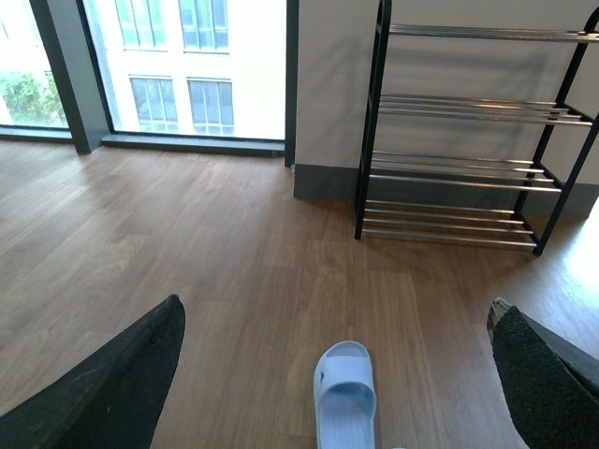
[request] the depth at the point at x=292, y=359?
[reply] 678 mm
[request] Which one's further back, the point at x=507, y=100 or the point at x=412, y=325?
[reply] The point at x=507, y=100
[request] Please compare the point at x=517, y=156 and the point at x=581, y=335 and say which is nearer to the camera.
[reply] The point at x=581, y=335
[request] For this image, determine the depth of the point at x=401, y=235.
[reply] 1016 mm
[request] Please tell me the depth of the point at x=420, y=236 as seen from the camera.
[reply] 1009 mm
